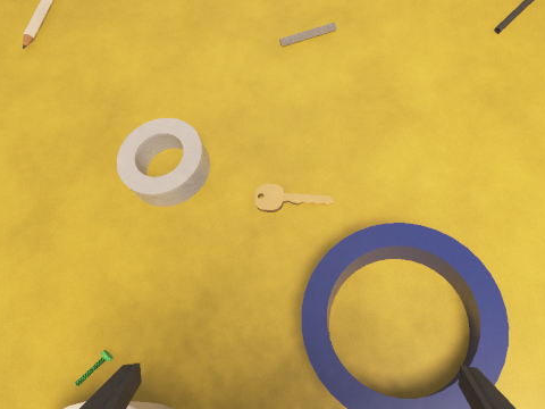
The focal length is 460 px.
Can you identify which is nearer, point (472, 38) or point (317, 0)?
point (472, 38)

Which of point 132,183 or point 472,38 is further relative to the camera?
point 472,38

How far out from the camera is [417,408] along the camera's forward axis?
0.695 feet

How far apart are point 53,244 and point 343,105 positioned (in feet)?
0.692

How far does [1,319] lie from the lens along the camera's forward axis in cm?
29.2

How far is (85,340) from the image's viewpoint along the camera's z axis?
0.910 feet

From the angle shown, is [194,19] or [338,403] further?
[194,19]

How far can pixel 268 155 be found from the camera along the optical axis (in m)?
0.309

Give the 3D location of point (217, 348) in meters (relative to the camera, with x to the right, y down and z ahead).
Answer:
(-0.031, 0.081, 0.263)

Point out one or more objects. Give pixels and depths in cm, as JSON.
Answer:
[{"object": "key", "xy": [281, 198], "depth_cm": 29.0}, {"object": "bolt", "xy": [95, 366], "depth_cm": 26.5}]

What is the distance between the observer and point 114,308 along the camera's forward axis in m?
0.283

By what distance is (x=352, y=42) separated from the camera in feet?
1.104

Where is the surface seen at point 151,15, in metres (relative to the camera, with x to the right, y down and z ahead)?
(-0.097, -0.152, 0.380)

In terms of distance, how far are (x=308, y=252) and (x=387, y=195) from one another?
61 mm

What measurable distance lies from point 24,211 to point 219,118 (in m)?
0.144

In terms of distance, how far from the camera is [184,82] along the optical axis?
34.6cm

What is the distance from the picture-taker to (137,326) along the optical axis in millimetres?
276

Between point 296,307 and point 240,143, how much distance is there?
118 mm
